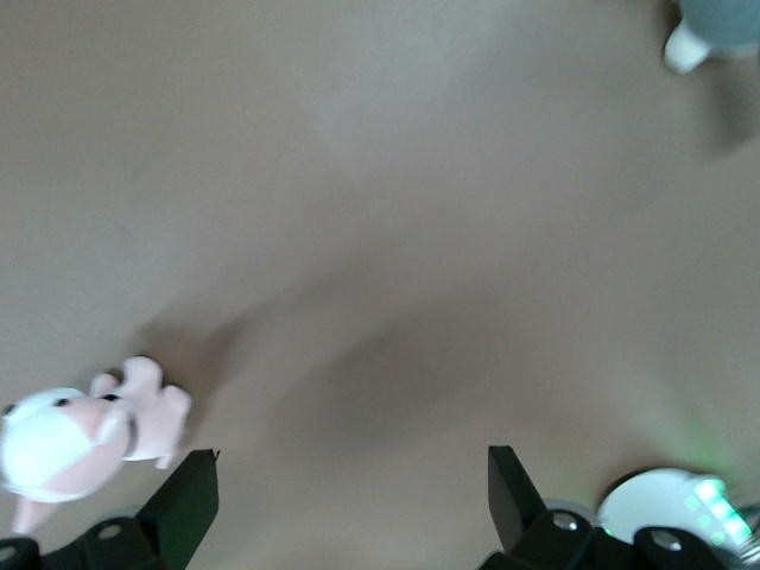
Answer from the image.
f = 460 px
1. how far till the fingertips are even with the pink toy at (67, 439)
Approximately 25.2 cm
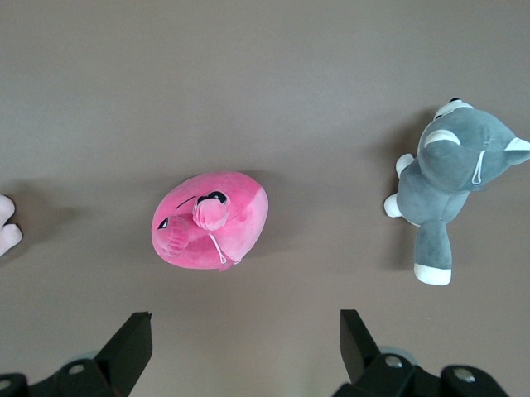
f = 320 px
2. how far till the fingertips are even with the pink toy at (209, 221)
Approximately 21.9 cm
